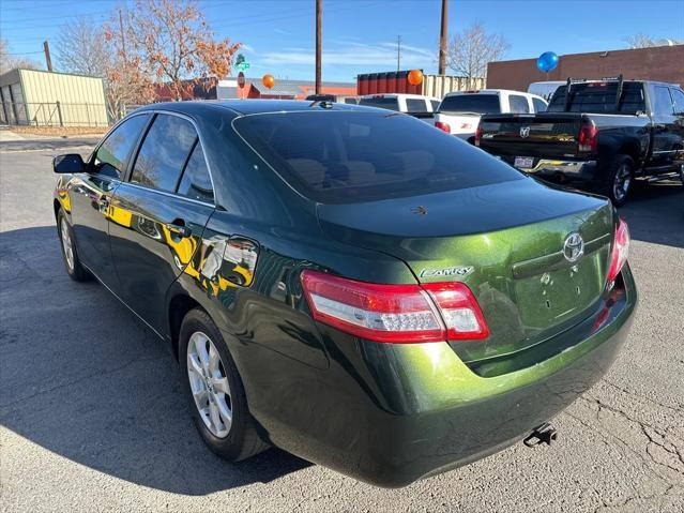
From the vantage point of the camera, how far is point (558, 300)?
6.83ft

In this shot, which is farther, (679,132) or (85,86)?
(85,86)

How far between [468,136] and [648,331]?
25.3 feet

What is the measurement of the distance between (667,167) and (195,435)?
938cm

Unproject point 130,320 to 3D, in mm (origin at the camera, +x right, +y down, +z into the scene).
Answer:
(-1645, 498, 4115)

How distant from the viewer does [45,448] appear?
2.63m

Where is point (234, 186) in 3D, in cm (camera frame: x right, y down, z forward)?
(-46, -30, 229)

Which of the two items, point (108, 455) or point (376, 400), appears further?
point (108, 455)

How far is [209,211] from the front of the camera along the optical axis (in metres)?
2.38

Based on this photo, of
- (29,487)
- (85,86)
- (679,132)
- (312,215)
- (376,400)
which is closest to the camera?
(376,400)

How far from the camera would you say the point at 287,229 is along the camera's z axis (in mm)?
1988

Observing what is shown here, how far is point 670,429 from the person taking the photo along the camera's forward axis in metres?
2.68

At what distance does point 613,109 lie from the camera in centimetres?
896

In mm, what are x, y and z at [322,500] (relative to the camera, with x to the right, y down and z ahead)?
(-82, 1041, 2260)

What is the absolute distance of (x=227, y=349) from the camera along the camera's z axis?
2223 millimetres

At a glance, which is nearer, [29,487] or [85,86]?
[29,487]

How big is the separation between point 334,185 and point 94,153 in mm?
2710

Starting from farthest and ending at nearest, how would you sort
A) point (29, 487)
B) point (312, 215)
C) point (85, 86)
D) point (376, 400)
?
point (85, 86), point (29, 487), point (312, 215), point (376, 400)

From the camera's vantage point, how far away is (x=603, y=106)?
9.28 m

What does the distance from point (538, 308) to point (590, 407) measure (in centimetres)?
123

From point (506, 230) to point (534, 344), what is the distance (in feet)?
1.49

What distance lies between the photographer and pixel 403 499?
89.2 inches

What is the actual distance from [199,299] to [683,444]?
7.92 feet
